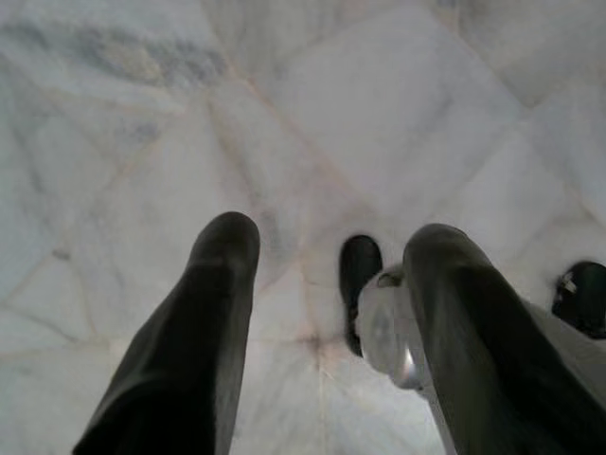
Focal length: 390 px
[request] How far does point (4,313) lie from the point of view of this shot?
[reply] 67.7 centimetres
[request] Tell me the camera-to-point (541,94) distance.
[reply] 61.2 centimetres
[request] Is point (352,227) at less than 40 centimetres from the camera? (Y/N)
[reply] N
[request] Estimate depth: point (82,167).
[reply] 65.5 centimetres
